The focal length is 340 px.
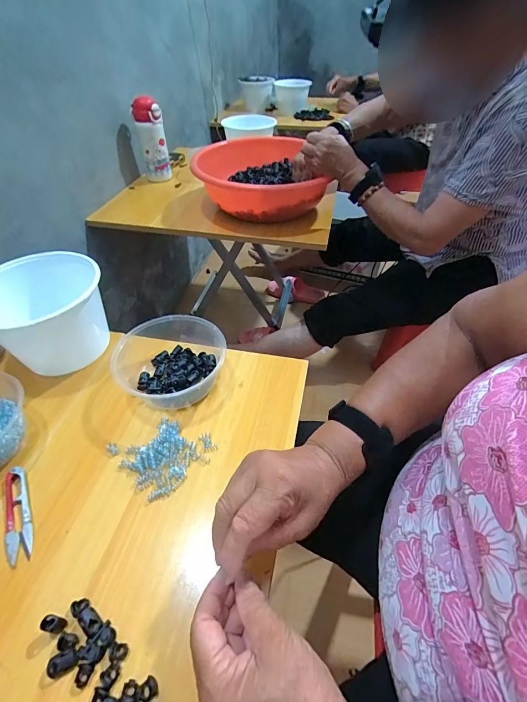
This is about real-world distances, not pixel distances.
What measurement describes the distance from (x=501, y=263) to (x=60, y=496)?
35.67 inches

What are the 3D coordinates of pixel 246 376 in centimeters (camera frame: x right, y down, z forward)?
(-2.5, 3.6, 47.7)

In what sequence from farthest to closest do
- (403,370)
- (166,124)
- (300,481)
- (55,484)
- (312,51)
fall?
(312,51) → (166,124) → (55,484) → (403,370) → (300,481)

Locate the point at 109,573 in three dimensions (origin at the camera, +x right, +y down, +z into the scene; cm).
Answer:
(-14.6, 21.1, 32.0)

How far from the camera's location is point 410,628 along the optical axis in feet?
0.810

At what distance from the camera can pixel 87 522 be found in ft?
1.154

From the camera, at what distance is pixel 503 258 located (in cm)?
73.5

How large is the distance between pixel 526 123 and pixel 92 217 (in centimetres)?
92.5

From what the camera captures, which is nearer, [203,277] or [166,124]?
[166,124]

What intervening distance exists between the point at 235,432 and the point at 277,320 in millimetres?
805

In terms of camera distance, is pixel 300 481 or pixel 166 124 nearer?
pixel 300 481

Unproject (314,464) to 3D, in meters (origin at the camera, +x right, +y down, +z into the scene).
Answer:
(0.045, 0.101, 0.300)

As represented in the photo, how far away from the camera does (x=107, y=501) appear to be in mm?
365

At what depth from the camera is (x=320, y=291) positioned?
4.594 feet

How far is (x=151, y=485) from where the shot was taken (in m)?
0.374

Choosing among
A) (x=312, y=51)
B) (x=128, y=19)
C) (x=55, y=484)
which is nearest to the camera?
(x=55, y=484)

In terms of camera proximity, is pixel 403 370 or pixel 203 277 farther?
pixel 203 277

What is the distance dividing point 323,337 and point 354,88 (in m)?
1.179

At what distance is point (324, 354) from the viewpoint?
1.155 metres

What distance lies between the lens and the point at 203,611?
25.7 centimetres

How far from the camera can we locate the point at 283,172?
2.903 feet

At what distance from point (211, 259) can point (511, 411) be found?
1545 mm

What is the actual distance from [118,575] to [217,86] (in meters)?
1.697
